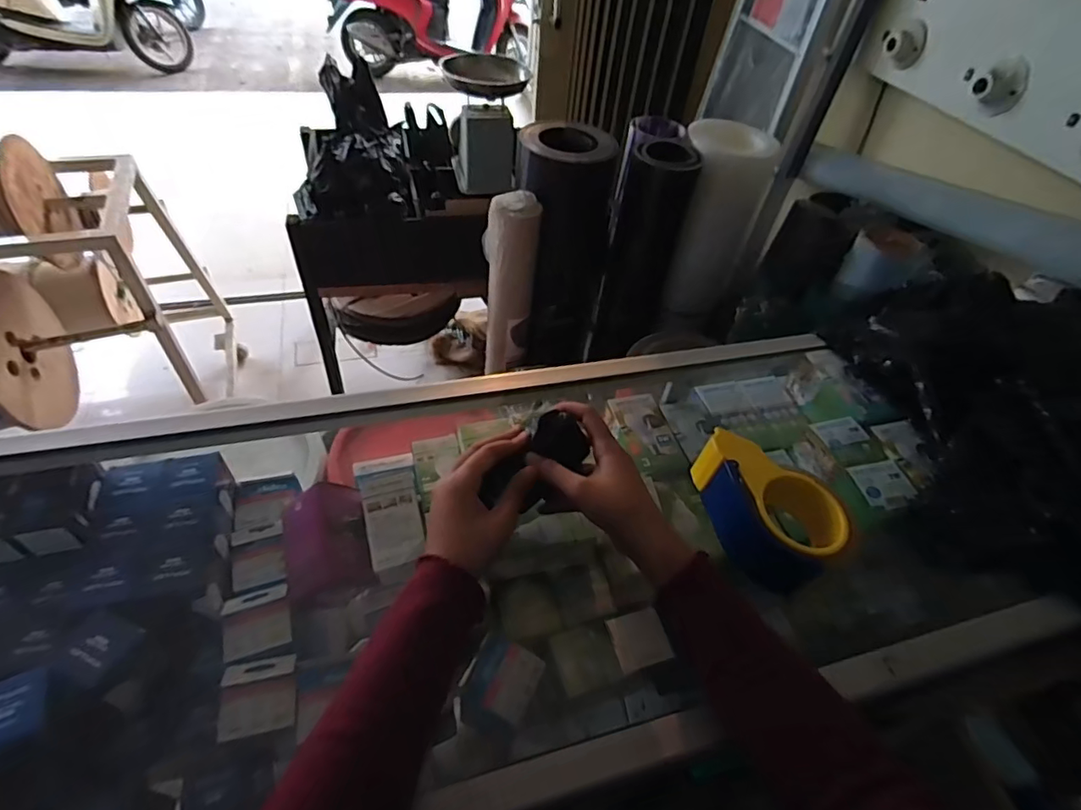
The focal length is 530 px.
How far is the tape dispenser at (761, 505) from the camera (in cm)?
48.3
